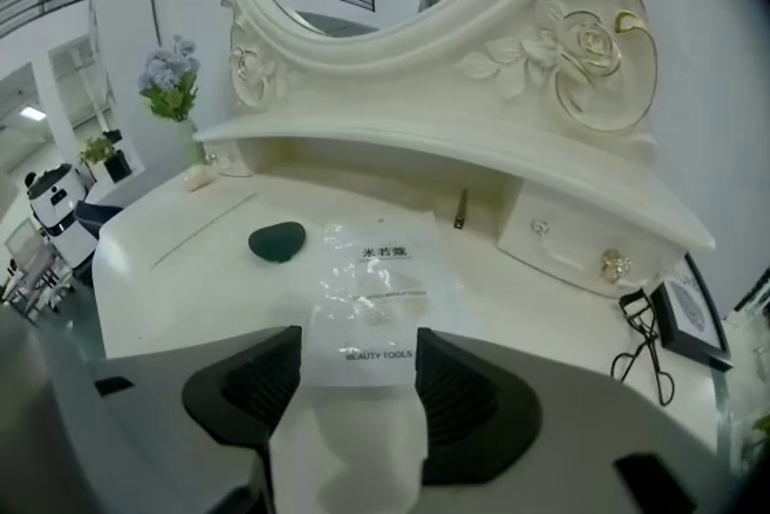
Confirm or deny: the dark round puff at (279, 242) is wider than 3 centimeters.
yes
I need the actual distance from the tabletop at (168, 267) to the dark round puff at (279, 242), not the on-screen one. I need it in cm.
roughly 14.6 centimeters
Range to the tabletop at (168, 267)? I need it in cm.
roughly 18.5 centimeters
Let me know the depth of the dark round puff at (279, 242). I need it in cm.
roughly 18.7 centimeters
